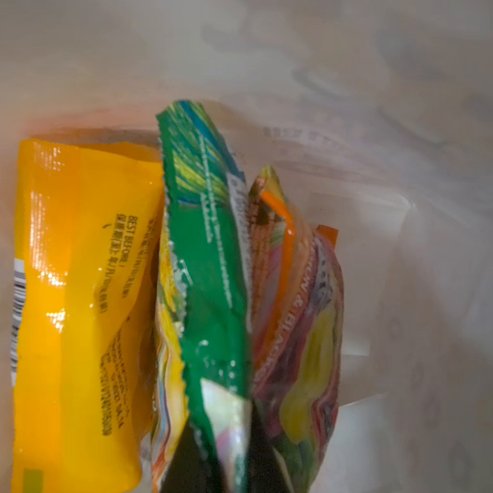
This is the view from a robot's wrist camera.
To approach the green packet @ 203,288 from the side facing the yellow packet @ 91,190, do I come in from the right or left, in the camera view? Left
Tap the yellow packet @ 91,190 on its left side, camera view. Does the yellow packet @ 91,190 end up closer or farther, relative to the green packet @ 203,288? Closer
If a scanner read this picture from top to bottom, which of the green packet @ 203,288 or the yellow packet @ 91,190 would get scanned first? The yellow packet
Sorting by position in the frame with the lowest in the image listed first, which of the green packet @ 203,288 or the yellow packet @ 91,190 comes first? The green packet
